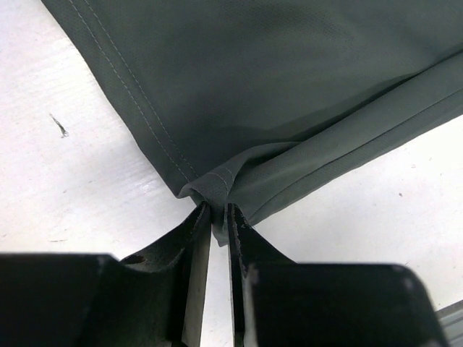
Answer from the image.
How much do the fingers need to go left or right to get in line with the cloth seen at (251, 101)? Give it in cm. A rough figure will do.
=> right by 2 cm
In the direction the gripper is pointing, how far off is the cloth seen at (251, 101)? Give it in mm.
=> 62 mm
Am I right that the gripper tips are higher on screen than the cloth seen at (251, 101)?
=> no
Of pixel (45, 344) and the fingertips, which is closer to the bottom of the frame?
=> pixel (45, 344)
